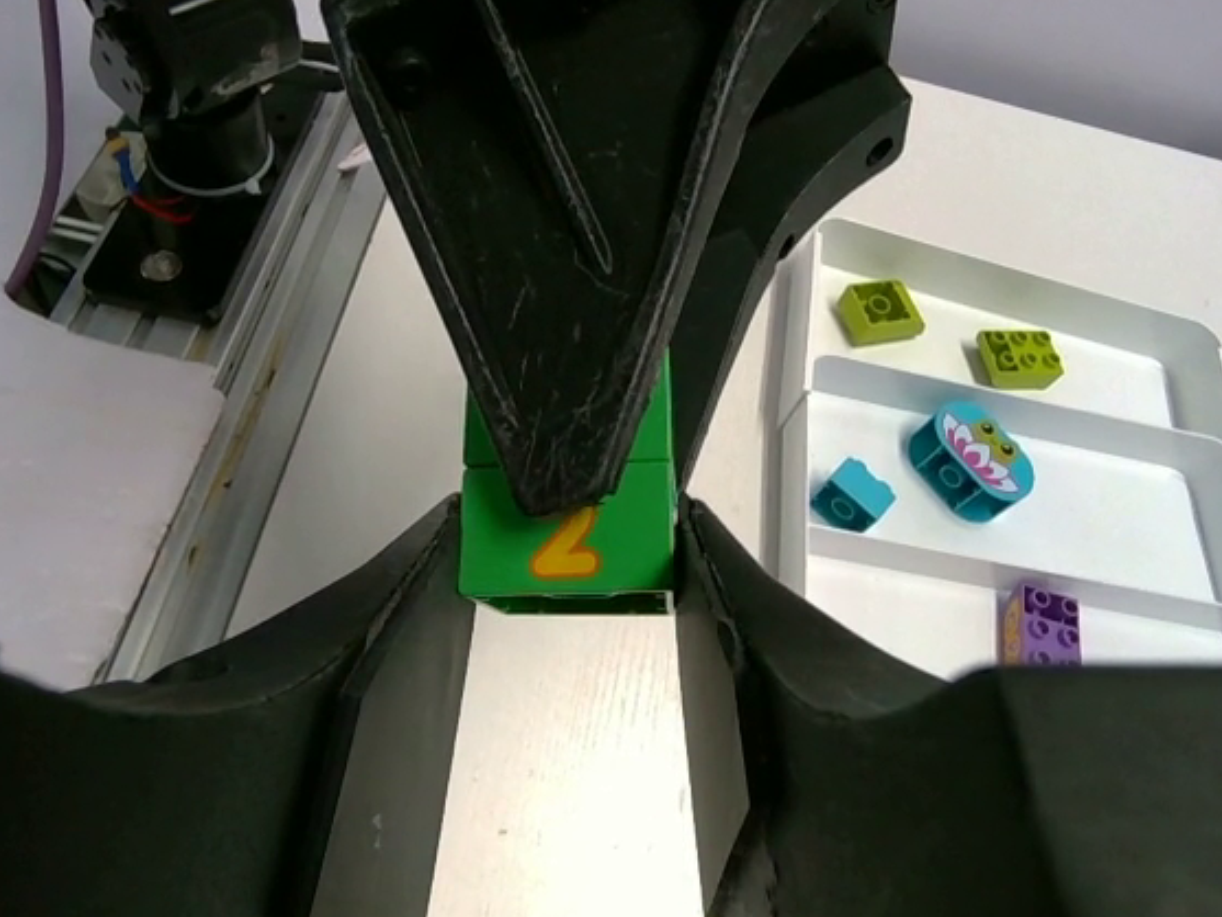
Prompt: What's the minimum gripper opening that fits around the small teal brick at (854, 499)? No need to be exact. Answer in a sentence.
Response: A gripper closing on the small teal brick at (854, 499) needs an opening of about 30 millimetres.

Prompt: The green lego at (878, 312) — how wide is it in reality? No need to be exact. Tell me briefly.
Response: Measured across, the green lego at (878, 312) comes to 45 millimetres.

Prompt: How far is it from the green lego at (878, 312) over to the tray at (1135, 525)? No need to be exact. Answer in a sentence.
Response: A string stretched from the green lego at (878, 312) to the tray at (1135, 525) would measure 192 millimetres.

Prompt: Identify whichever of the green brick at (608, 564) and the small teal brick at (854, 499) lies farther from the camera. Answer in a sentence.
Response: Of the pair the green brick at (608, 564) and the small teal brick at (854, 499), the one farther out is the small teal brick.

